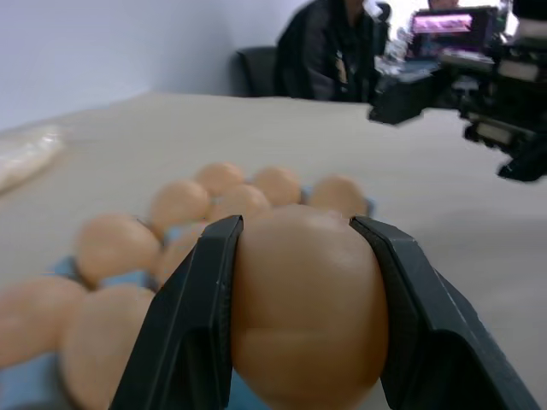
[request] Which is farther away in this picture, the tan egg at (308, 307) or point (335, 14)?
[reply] Point (335, 14)
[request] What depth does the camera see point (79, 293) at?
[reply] 15.3 centimetres
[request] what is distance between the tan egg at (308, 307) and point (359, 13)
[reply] 121.0 centimetres
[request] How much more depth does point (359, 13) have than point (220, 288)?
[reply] 99.9 centimetres
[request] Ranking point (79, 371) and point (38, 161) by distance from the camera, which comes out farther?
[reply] Point (38, 161)
